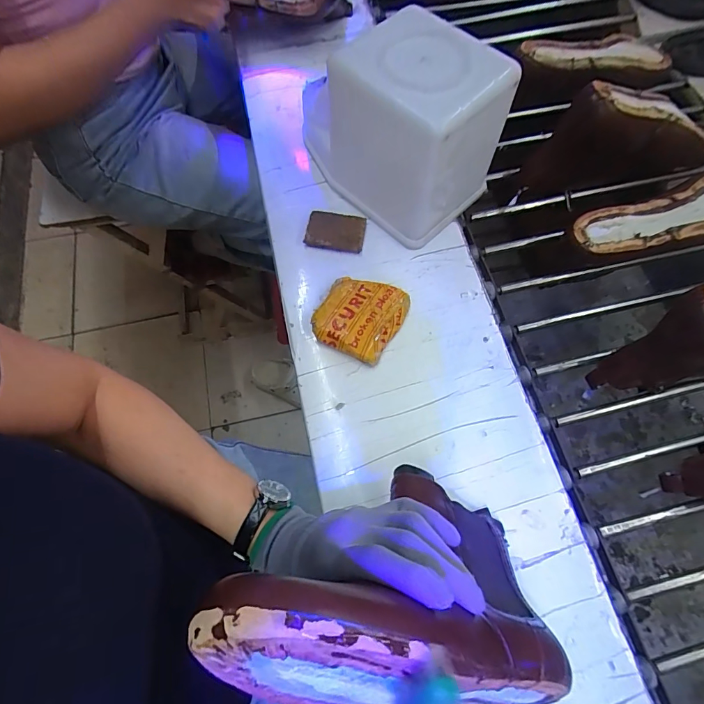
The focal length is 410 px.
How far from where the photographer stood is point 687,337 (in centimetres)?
39.9

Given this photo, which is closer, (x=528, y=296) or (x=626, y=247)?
(x=626, y=247)

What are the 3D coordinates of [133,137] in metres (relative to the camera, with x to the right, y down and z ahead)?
(-0.345, -0.338, 0.652)

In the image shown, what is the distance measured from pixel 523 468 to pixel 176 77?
2.629ft

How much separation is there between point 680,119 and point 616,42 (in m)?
0.19

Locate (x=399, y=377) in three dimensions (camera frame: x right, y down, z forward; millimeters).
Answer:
(50, 27, 443)

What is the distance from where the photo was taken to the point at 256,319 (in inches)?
51.92

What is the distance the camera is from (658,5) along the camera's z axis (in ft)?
2.42

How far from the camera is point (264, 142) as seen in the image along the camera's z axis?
57.4 centimetres

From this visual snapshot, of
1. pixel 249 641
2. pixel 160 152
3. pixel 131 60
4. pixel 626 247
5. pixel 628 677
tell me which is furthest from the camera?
pixel 160 152

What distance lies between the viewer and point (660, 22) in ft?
2.44

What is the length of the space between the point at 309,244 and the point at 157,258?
59.4 centimetres

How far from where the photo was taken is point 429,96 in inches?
14.67

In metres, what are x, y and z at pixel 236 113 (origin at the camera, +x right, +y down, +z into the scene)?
(-0.230, -0.476, 0.825)

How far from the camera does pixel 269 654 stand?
0.17 meters

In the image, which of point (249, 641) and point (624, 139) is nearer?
point (249, 641)

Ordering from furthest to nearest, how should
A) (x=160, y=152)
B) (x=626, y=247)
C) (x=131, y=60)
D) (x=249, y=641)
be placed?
(x=160, y=152) → (x=131, y=60) → (x=626, y=247) → (x=249, y=641)

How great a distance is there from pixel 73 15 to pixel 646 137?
0.74 meters

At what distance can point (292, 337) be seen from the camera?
46.2 centimetres

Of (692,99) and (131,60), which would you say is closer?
(131,60)

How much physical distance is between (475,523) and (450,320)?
0.22 metres

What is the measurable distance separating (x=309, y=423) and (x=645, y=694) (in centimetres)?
36.4

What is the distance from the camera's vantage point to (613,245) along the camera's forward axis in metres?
0.49
